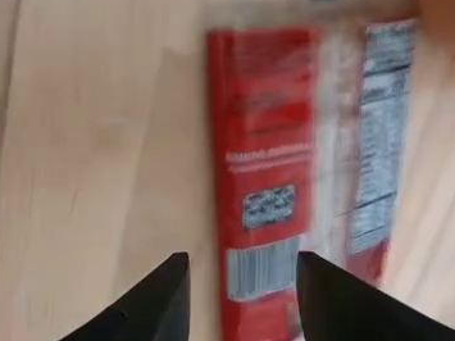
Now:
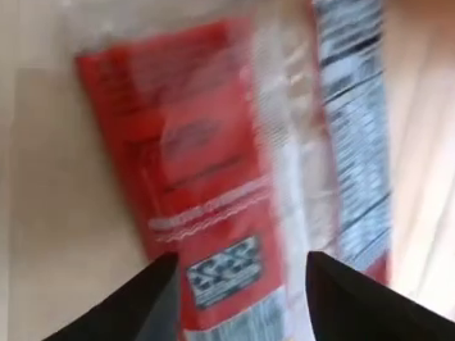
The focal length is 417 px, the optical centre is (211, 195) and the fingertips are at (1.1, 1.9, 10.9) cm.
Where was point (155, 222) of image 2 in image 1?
[230, 155]
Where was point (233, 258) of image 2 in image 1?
[277, 197]
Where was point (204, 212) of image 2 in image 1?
[265, 156]
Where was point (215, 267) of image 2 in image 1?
[263, 200]
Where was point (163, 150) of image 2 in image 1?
[248, 106]
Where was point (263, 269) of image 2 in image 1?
[294, 214]
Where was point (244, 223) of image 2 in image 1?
[289, 173]
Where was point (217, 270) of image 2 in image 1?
[263, 203]
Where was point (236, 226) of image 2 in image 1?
[284, 173]
